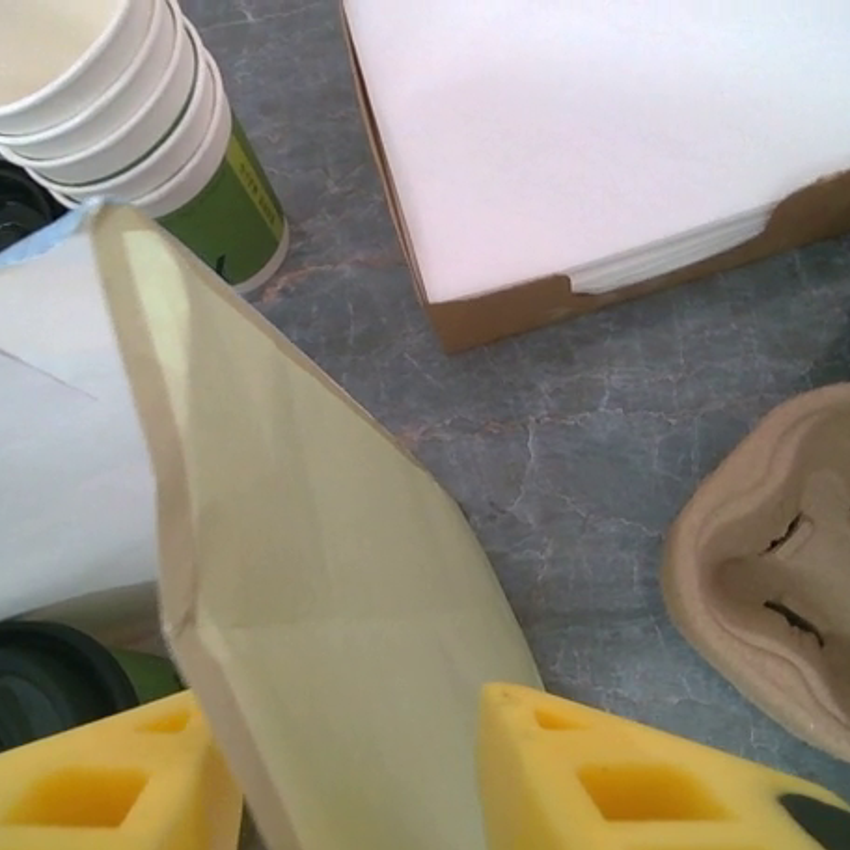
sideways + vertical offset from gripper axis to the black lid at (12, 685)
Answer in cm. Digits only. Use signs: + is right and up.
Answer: [-10.7, -9.2]
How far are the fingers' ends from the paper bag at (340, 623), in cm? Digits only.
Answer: 1.7
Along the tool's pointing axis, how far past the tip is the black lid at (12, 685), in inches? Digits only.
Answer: 3.9
